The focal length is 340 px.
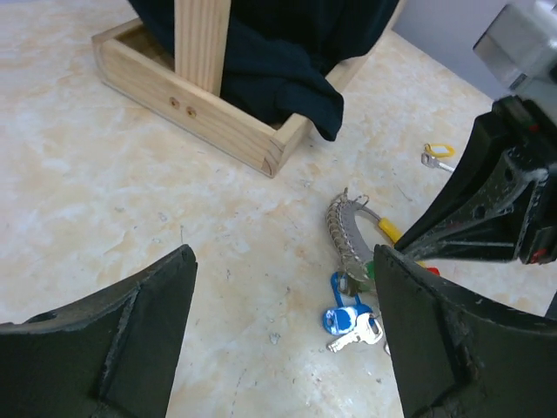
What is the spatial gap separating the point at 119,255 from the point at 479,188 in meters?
0.271

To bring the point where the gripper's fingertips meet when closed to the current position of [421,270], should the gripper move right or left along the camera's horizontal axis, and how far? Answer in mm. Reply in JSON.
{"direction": "right", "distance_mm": 46}

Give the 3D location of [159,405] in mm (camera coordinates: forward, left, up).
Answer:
(109, 40, -63)

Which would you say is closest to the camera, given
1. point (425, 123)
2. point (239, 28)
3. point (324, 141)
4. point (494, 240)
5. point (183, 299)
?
point (183, 299)

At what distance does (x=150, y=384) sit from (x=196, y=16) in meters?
0.292

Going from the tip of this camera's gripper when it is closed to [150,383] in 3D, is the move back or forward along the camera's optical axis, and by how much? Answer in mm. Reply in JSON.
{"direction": "back", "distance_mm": 49}

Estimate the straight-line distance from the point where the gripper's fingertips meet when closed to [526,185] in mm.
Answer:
131

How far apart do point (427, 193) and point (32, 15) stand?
54.8 cm

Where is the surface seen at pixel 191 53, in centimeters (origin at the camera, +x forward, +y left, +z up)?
(32.2, 8.8, 14.9)

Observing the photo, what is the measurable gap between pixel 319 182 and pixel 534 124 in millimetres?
220

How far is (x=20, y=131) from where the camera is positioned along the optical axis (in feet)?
1.067

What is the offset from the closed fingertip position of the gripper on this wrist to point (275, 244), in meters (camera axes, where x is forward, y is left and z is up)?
(0.171, 0.008, -0.013)

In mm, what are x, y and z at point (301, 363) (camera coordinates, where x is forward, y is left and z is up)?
(263, -14, -119)

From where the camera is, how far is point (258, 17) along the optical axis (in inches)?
15.71

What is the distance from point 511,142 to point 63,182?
347mm

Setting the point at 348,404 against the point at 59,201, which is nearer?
the point at 348,404

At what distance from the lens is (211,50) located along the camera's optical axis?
310mm

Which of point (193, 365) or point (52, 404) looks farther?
point (193, 365)

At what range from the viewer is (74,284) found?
25.7 cm

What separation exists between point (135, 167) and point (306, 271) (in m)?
0.194

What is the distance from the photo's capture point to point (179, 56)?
0.329m

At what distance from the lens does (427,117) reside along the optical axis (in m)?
0.515

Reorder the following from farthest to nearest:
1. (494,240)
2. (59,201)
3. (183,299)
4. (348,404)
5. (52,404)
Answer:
(59,201) > (348,404) > (494,240) > (183,299) > (52,404)

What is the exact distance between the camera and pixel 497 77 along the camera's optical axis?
0.155m

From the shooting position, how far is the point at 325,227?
0.346 metres

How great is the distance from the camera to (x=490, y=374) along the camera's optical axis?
0.209ft

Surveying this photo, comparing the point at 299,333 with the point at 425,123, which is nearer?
the point at 299,333
